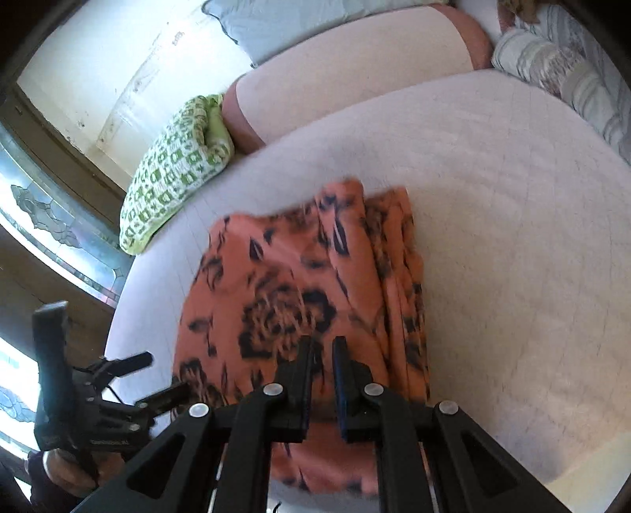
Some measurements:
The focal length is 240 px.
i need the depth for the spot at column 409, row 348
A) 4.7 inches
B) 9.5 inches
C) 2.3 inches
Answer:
A)
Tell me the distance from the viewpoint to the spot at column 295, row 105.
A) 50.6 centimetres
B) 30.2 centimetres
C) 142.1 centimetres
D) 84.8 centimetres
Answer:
A)
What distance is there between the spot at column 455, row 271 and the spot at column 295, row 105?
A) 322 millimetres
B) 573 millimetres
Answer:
B)
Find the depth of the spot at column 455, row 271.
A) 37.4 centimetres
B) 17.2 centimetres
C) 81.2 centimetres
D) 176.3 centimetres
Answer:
B)
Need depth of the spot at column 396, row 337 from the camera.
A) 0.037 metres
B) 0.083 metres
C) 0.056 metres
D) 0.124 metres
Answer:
D)
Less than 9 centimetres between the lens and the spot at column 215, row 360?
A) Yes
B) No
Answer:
B)
